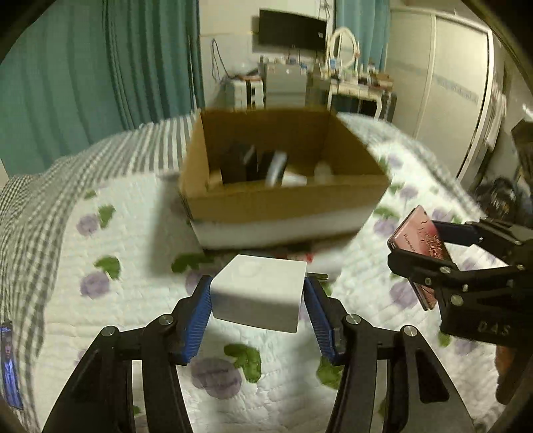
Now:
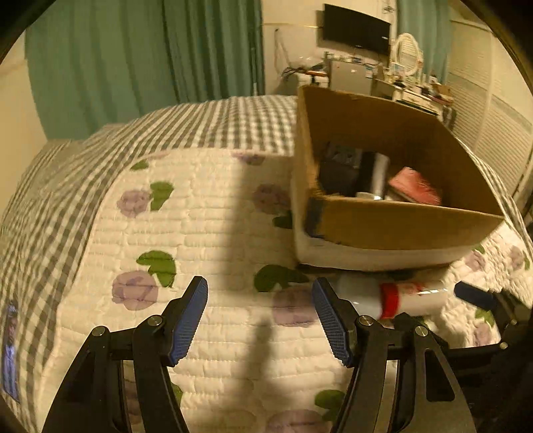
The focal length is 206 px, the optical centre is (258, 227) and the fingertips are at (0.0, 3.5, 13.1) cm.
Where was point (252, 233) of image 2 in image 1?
[170, 232]
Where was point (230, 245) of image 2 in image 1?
[154, 243]
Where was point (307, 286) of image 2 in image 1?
[212, 265]
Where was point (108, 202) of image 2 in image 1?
[69, 227]
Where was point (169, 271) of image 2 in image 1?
[115, 269]
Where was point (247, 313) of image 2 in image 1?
[167, 290]
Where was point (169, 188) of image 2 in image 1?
[111, 209]
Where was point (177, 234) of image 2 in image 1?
[119, 242]
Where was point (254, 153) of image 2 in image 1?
[172, 171]
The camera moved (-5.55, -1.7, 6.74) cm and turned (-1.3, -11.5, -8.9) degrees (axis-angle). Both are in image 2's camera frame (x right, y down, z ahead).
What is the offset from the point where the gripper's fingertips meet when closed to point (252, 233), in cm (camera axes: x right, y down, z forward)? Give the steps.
In image 1: (170, 232)
Lens distortion: too large to triangulate
Depth by eye ≈ 19.1 cm
Right of the camera = (x - centre x) × depth / focal length = (252 - 258) × 19.1 / 206 = -0.6 cm
Down from the camera = (y - centre y) × depth / focal length = (233 - 227) × 19.1 / 206 = 0.6 cm
Offset = (right, down, depth) - fingertips = (-0.6, 0.6, 19.1) - (0.0, 3.5, 13.1) = (-0.6, -2.9, 6.0) cm
Between the fingers? no
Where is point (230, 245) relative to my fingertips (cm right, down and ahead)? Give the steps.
In image 1: (154, 243)
Lens distortion: too large to triangulate
Depth by eye ≈ 18.1 cm
Right of the camera ≈ -2.6 cm
Down from the camera ≈ 1.5 cm
Offset = (right, down, depth) - fingertips = (-2.6, 1.5, 18.1) - (0.0, 3.5, 13.1) = (-2.6, -2.0, 5.0) cm
Between the fingers? no
